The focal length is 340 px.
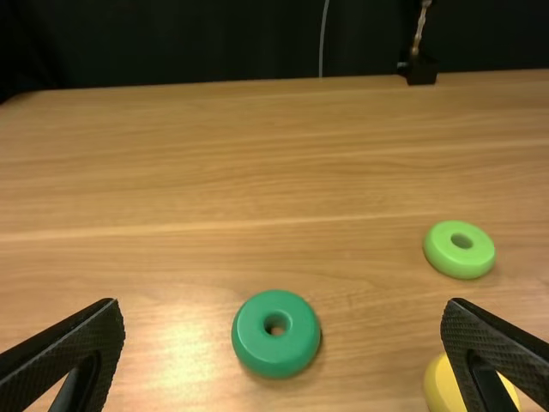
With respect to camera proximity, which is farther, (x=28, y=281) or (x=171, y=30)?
(x=171, y=30)

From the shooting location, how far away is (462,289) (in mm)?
254

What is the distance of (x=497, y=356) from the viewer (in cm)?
6.3

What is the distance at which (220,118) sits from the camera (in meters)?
0.475

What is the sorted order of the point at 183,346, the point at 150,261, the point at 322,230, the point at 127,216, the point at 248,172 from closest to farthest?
the point at 183,346 < the point at 150,261 < the point at 322,230 < the point at 127,216 < the point at 248,172

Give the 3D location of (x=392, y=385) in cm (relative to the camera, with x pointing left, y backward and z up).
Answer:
(-7.0, -20.3, -11.1)

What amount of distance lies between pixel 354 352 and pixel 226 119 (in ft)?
1.162

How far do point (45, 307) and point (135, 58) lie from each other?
48.0 cm

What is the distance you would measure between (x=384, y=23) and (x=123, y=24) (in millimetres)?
439

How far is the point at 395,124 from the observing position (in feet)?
1.481

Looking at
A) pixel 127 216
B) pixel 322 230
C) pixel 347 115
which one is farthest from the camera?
pixel 347 115

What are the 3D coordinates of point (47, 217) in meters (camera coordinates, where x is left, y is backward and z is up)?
(0.226, -0.327, -0.013)

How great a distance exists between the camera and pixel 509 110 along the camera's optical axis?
47.4 cm

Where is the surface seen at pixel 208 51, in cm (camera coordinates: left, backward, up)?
(12.0, -58.4, 26.6)

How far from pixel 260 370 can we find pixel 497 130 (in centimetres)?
42.5

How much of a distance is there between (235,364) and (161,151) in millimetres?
283

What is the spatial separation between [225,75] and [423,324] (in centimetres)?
53.1

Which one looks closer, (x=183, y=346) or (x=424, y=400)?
(x=424, y=400)

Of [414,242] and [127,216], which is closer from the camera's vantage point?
[414,242]

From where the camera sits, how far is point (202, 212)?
327mm

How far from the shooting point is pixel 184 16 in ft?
1.804

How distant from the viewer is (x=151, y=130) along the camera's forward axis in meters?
0.455

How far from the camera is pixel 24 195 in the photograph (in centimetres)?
35.4
